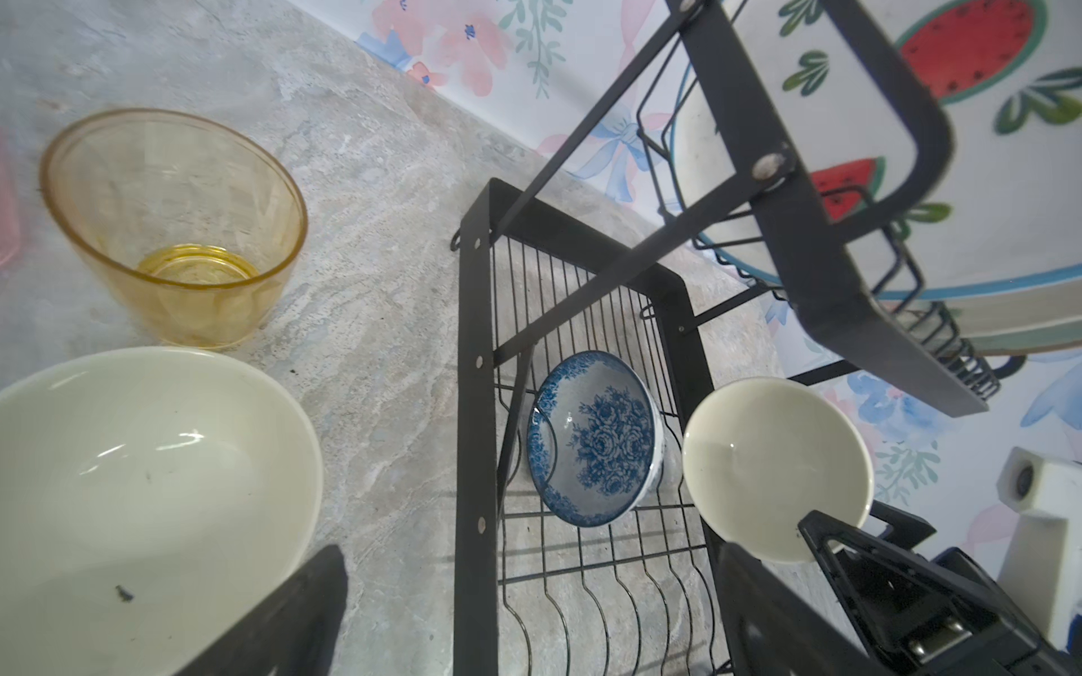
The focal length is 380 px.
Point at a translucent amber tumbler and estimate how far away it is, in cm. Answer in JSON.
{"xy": [197, 247], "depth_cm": 22.9}
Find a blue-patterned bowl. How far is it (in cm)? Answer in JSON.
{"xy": [595, 440], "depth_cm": 32.0}
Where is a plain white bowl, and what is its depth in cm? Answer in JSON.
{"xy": [163, 466], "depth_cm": 19.1}
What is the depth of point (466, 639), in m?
0.207
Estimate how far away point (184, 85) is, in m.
0.265
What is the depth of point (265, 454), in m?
0.205
